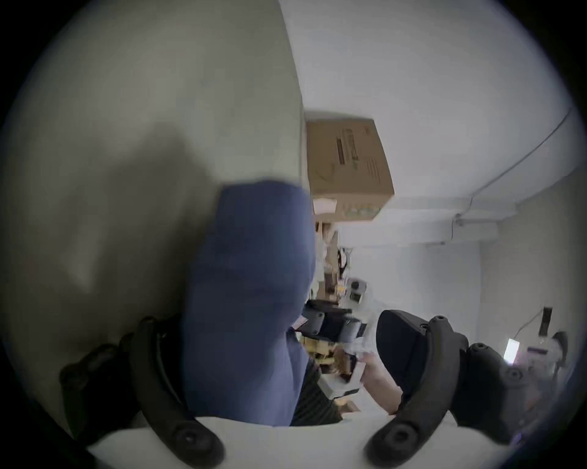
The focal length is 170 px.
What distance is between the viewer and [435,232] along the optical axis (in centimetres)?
284.4

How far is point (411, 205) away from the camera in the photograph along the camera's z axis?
2236 mm

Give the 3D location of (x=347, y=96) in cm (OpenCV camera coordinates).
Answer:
(32.6, -85.2, 80.8)

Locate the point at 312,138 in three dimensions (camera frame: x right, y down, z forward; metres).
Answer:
(0.119, -0.627, 1.006)

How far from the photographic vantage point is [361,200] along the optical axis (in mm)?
947

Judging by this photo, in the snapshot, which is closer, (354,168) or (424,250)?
(354,168)

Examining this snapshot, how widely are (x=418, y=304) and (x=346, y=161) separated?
3296 mm

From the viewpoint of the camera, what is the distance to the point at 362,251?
3.18 metres

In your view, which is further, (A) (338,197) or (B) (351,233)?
(B) (351,233)

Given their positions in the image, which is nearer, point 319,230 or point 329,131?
point 329,131

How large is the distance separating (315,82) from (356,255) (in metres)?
2.96

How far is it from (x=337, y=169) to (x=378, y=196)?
0.911ft

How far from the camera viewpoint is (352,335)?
199mm

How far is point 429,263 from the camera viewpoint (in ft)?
9.33

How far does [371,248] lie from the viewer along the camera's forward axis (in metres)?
3.17

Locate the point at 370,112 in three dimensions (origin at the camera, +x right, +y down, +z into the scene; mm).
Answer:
(517, -832, 915)

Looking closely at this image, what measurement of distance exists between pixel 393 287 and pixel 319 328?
133.50 inches

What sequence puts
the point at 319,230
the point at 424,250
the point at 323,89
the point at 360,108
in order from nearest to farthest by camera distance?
the point at 323,89, the point at 360,108, the point at 319,230, the point at 424,250

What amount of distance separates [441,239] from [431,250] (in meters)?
0.31

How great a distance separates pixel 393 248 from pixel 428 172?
1944mm

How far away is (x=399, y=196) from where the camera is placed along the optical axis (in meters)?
2.10

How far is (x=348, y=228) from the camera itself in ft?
9.91

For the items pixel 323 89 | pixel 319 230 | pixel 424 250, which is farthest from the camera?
pixel 424 250
